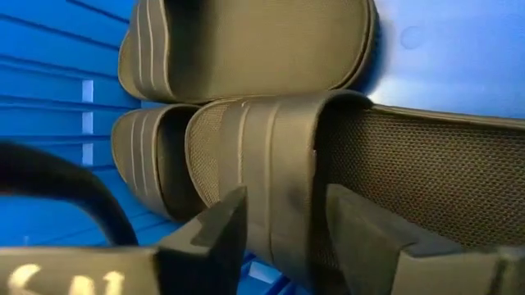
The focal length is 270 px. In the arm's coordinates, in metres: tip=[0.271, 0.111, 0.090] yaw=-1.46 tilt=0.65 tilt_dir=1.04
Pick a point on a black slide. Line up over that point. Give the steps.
Black slide: at (279, 172)
Where the gripper would land: (291, 195)
Gap right in the picture ~ -0.006 m
Gap up in the picture ~ 0.010 m
Picture right, in the arm's axes = (cos(yaw), sin(yaw)) = (cos(-1.46), sin(-1.46)) = (0.111, -0.994)
Picture up, in the arm's axes = (-sin(yaw), cos(yaw)) = (0.994, 0.111)
Move = gap right * picture right + gap up * picture up = -0.006 * (0.111, -0.994) + 0.010 * (0.994, 0.111) = (0.009, 0.007) m
New position = tip + move = (0.271, 0.111) + (0.009, 0.007) = (0.280, 0.118) m
Length of the move = sqrt(0.009**2 + 0.007**2) = 0.011 m
Lined up before the move (within 0.02 m)? 0.011 < 0.02, so yes
